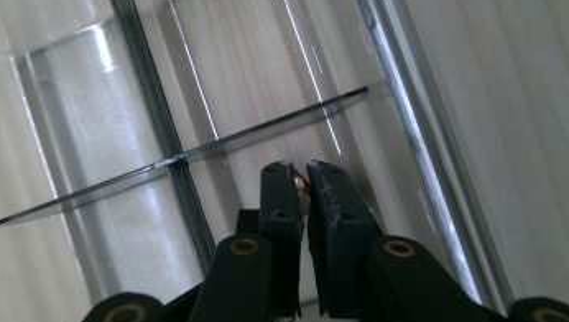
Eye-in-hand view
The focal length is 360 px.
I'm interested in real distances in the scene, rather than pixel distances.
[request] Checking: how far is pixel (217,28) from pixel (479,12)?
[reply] 8.6 centimetres
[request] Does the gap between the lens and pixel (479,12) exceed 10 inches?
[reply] no
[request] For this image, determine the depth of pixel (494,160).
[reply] 11.9 centimetres
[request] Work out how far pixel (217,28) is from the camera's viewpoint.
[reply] 12.3 centimetres
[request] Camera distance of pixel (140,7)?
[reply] 12.5 centimetres
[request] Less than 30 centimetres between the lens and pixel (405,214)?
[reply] yes
